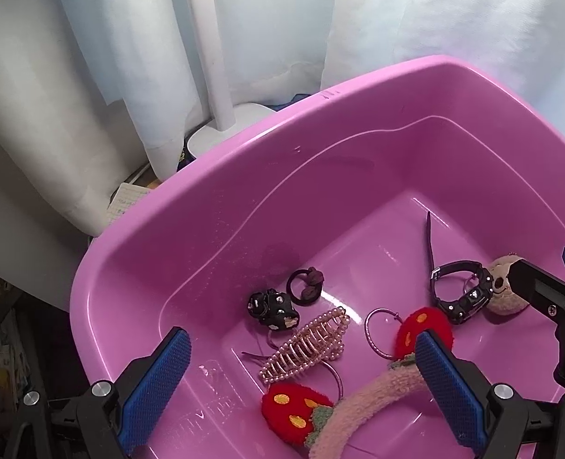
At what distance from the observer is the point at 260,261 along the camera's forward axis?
0.738 feet

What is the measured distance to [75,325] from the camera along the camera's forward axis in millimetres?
100

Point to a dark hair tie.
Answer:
(306, 286)

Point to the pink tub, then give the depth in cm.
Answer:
(192,218), 14.7 cm

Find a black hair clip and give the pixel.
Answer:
[268,307]

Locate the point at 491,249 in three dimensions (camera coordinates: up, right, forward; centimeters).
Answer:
(-1.9, 24.5, 27.0)

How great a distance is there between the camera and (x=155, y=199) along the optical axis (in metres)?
0.130

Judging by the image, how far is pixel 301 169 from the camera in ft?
0.607

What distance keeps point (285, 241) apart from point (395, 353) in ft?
0.496

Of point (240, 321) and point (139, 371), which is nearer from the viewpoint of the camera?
point (139, 371)

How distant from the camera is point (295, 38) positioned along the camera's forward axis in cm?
33.9

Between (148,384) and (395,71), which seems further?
(395,71)

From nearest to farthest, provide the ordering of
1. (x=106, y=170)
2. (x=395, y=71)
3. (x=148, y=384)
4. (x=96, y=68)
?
(x=148, y=384) → (x=395, y=71) → (x=96, y=68) → (x=106, y=170)

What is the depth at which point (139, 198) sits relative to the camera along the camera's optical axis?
36.9cm

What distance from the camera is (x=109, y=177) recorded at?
36.0cm

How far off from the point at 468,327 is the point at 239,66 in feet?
1.386

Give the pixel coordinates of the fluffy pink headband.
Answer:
(327, 449)

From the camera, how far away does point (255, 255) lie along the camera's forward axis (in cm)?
21.5

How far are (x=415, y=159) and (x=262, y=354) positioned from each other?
264 mm

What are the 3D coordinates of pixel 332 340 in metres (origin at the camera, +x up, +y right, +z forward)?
(-0.089, 0.039, 0.215)

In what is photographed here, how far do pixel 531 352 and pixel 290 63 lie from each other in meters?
0.459
